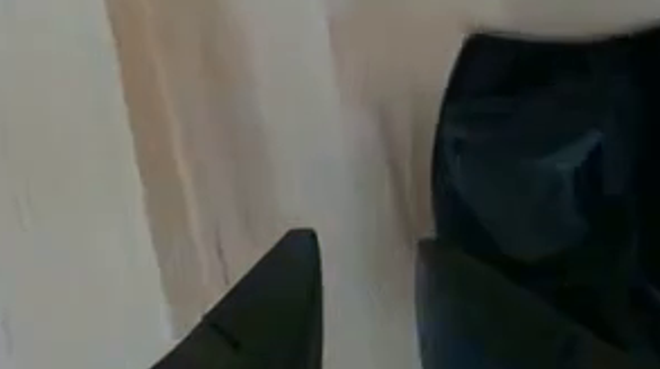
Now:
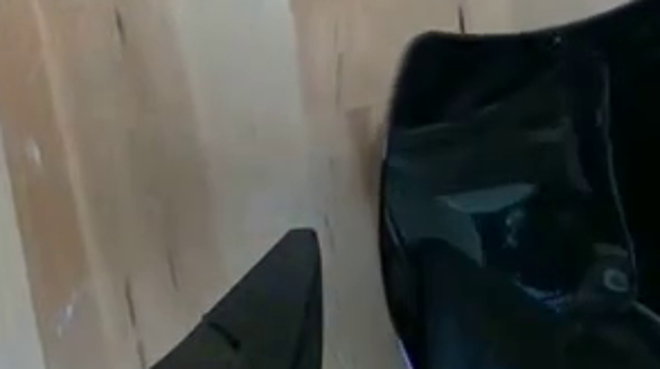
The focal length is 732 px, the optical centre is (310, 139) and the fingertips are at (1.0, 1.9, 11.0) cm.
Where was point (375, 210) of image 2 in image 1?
[405, 174]
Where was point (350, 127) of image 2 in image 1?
[374, 114]
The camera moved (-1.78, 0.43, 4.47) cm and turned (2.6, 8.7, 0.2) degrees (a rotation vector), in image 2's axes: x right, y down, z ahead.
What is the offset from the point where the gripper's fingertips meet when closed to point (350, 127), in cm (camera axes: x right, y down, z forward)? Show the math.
In image 1: (374, 114)
Lens distortion: small
Without the rotation = (374, 114) rotated by (-2.6, -8.7, -0.2) degrees = (263, 147)
Shift in x = 263 - 350 = -87 px
Pixels from centre = 263 - 310 = -47 px
Depth = (focal length · move right - pixels from centre · move ahead) / shift = (732 · (-1.78) - (-47) · 4.47) / (-87) = (-1302.96 - (-210.09)) / (-87) = -1092.87 / (-87) = 12.6 cm
Right of the camera = (x - centre x) · depth / focal length = (350 - 310) · 12.6 / 732 = 0.7 cm
Down from the camera = (y - centre y) · depth / focal length = (127 - 139) · 12.6 / 732 = -0.2 cm
Offset = (right, down, depth) - fingertips = (0.7, -0.2, 12.6) - (1.0, 1.9, 11.0) = (-0.3, -2.1, 1.6) cm
Would closing now pinch that exact spot? no
